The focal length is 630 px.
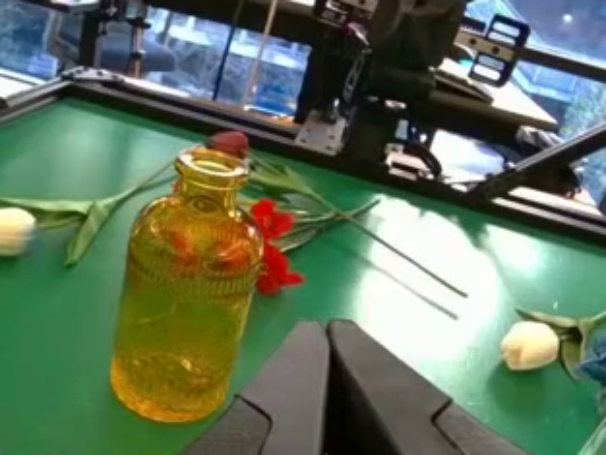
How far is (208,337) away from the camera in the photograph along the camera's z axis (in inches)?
12.11

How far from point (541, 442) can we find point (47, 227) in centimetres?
37.7

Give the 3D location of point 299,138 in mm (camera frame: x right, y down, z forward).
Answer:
(-6, -113, 799)

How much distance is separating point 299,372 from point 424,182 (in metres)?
0.722

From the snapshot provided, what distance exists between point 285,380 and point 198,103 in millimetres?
792

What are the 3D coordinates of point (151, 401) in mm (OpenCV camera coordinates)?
(-78, 90, 318)

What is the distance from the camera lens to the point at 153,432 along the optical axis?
1.032 feet

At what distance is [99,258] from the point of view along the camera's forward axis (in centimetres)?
45.1

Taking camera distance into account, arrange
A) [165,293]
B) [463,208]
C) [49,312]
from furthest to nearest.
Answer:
[463,208], [49,312], [165,293]

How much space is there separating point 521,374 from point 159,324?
286mm

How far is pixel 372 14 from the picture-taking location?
23.03 inches

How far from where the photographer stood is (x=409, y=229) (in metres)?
0.670

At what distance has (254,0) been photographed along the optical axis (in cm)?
108.6

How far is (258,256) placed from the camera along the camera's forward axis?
313 millimetres

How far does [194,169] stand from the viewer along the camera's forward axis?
0.288 m

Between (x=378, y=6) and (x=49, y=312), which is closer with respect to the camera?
(x=49, y=312)

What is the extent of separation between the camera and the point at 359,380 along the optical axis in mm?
81

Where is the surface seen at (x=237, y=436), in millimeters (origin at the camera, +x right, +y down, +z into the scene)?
(-7, 21, 63)

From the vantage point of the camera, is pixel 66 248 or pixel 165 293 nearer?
pixel 165 293

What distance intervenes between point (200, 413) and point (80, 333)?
0.096 m

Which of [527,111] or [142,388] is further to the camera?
[527,111]

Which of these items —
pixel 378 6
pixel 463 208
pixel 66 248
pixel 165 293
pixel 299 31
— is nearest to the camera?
pixel 165 293

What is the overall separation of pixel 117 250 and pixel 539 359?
0.318m
